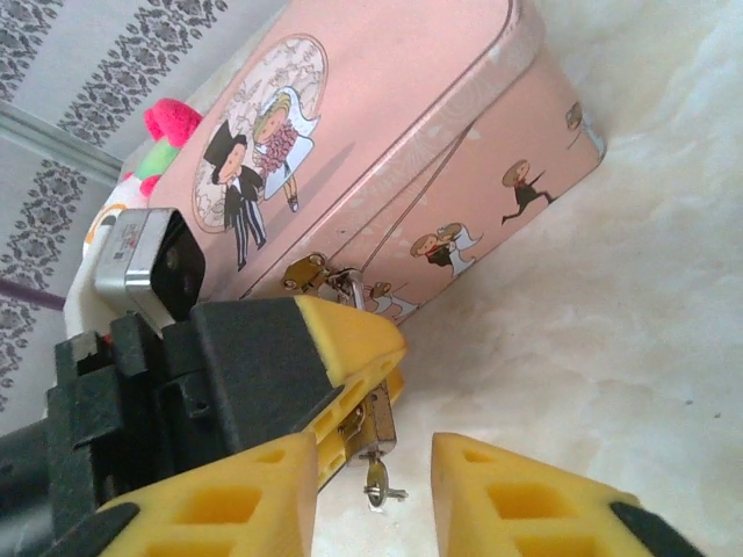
what move, relative to the hand itself, reaches the pink tin at (388, 136) The move is 6 millimeters to the right, 49 millimeters up and 99 millimeters forward.
